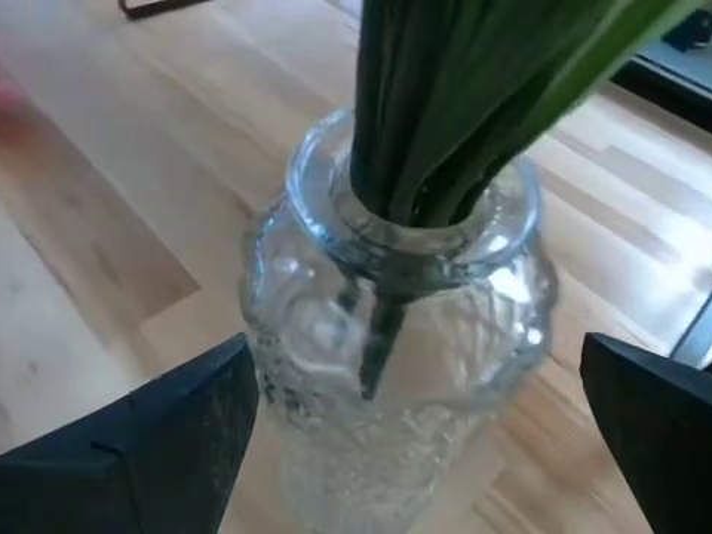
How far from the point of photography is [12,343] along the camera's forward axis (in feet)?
0.63

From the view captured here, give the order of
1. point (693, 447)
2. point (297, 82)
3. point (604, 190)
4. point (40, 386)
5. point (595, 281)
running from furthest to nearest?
point (297, 82)
point (604, 190)
point (595, 281)
point (40, 386)
point (693, 447)

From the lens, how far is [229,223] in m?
0.24

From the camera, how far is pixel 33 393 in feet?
0.59

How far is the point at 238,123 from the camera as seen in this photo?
28.5 centimetres

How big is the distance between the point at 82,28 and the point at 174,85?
0.09 m

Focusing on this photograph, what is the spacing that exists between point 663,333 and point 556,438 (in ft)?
0.26

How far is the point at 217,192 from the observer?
250mm

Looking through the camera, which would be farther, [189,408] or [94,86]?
[94,86]

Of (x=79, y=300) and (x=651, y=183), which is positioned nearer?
(x=79, y=300)

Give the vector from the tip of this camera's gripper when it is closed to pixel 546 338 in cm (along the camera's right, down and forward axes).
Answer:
(6.7, 1.2, 9.6)

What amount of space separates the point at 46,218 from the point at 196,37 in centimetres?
17.6

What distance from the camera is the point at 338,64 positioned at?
0.33 metres

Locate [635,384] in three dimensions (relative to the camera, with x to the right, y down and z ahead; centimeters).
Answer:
(5.1, 2.1, 8.5)

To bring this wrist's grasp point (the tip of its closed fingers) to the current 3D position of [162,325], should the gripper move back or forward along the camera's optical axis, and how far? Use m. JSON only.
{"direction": "forward", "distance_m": 0.092}

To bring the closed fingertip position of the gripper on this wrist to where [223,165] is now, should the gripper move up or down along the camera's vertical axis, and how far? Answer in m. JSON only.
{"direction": "up", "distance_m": 0.073}

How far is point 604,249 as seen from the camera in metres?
0.24

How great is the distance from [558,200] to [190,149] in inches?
8.08

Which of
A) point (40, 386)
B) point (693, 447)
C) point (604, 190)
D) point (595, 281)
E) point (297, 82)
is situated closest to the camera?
point (693, 447)

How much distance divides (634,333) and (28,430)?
0.24 meters

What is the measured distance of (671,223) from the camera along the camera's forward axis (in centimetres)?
26.0

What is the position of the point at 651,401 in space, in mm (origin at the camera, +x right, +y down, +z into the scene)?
(51, 23, 81)

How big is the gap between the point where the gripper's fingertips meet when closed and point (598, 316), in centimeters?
14.6

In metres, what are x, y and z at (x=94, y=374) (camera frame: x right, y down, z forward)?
(-0.099, 0.041, 0.186)

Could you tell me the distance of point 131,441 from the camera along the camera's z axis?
0.06m

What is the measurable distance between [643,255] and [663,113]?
0.490 ft
